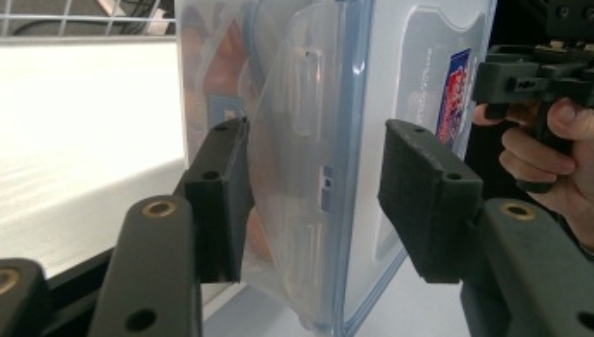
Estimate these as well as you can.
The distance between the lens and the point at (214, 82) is 14.8 centimetres.
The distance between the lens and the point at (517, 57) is 27.2 centimetres.
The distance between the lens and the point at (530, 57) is 27.5 centimetres.
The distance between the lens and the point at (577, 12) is 25.7 centimetres.
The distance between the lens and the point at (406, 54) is 15.8 centimetres.
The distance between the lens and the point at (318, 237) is 13.0 centimetres.
